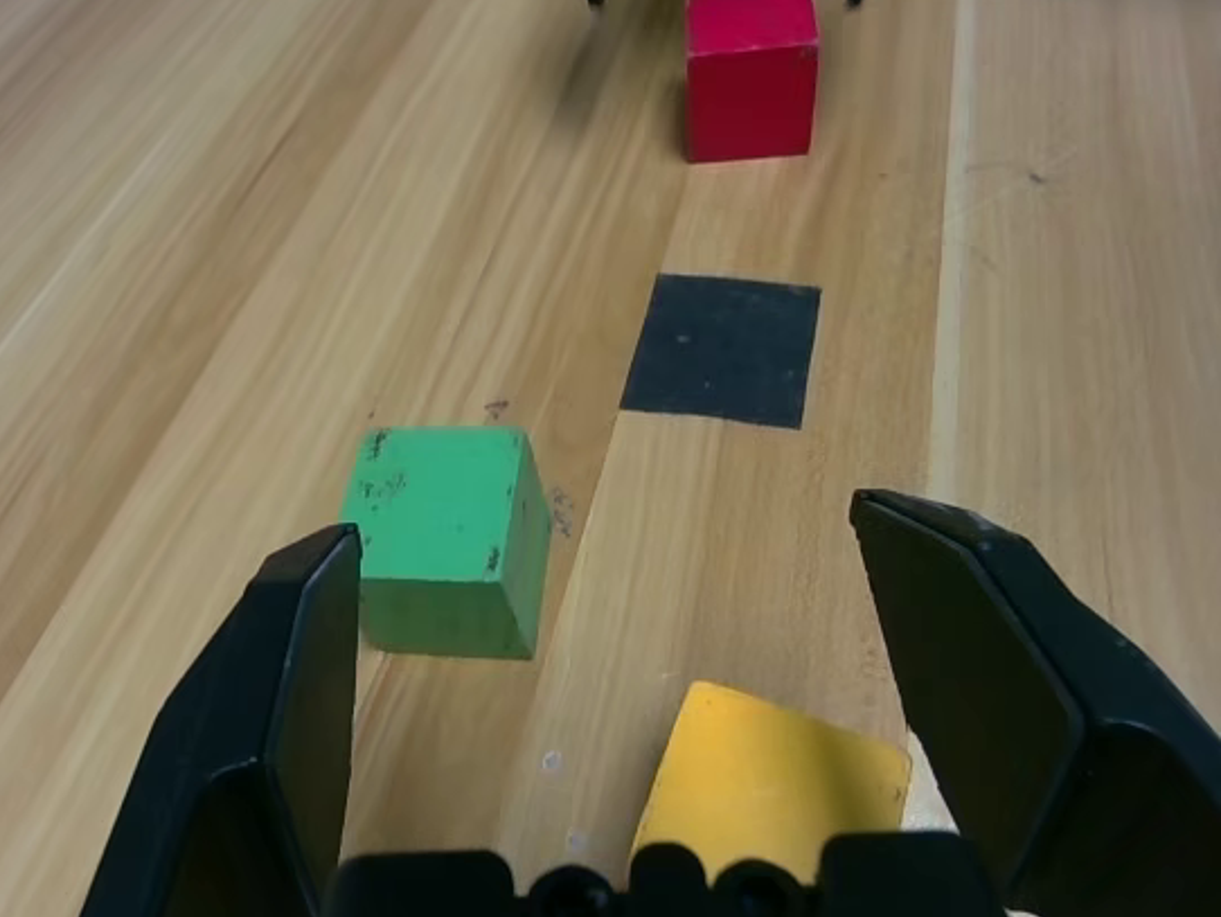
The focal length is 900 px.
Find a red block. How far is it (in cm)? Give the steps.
Pixel: (753, 37)
Edge pixels: (688, 69), (816, 69)
Size in the image = 816 - 688 = 128 px
Real size ~ 3.9 cm
Distance = focal length * real size / size in the image = 900 * 3.9 / 128 = 27.4 cm
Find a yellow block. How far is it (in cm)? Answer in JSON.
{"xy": [758, 780], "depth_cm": 14.9}
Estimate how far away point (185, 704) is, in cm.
8.3
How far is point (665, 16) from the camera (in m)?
0.36
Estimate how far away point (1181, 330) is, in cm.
23.0
